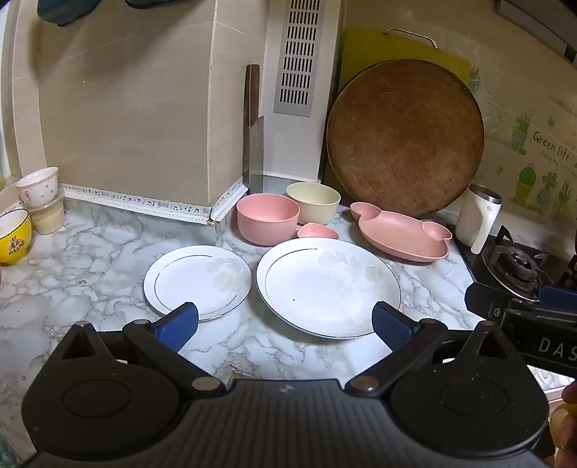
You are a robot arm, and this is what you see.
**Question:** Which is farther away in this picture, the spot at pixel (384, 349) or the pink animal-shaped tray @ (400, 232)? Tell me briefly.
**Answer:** The pink animal-shaped tray @ (400, 232), I'd say.

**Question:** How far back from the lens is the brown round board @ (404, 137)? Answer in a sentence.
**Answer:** That's 50.5 cm.

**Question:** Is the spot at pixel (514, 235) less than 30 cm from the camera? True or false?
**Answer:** false

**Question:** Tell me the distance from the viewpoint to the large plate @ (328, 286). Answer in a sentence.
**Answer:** The depth is 39.6 cm.

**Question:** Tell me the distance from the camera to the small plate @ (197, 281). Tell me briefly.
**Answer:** Somewhere near 37.4 cm.

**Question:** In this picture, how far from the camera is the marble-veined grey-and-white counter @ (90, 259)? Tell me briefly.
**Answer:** 38.0 cm.

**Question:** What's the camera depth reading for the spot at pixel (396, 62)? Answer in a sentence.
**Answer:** The camera is 41.5 cm from the spot at pixel (396, 62).

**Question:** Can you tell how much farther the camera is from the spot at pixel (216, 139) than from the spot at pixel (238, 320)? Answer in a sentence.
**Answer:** I'd say 5.0 cm.

